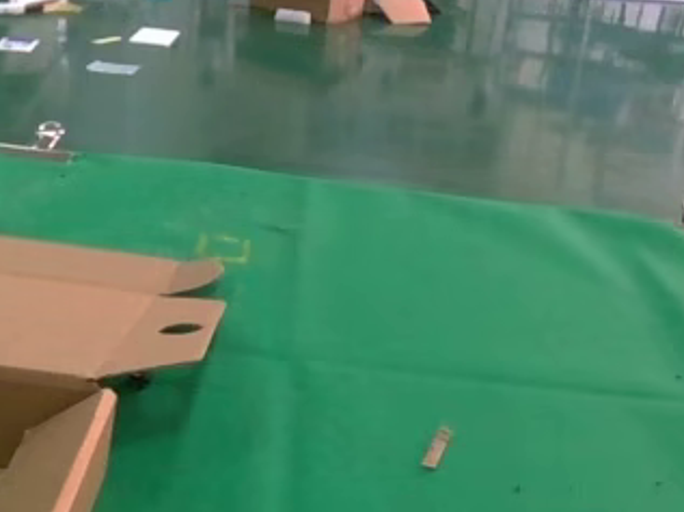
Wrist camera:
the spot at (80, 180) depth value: 69.1 cm.
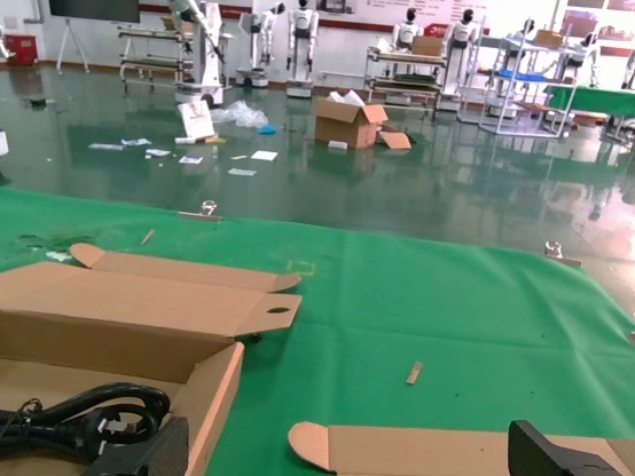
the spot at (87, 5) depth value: 564.1 cm.
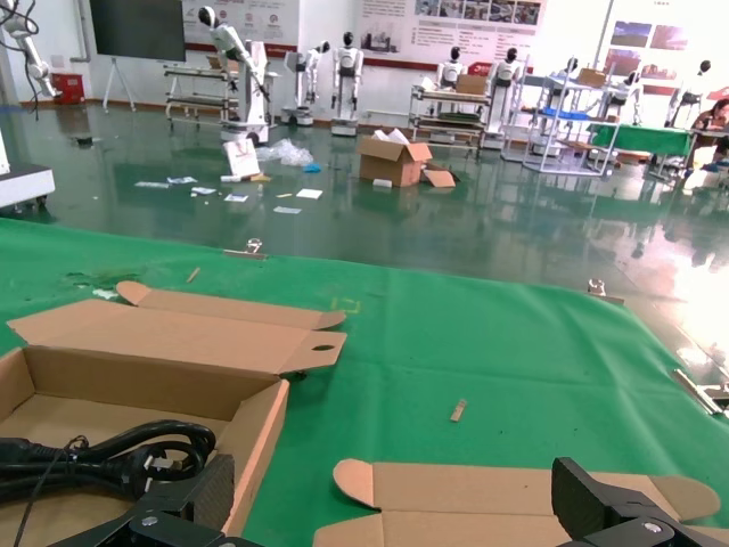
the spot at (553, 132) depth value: 517.1 cm.
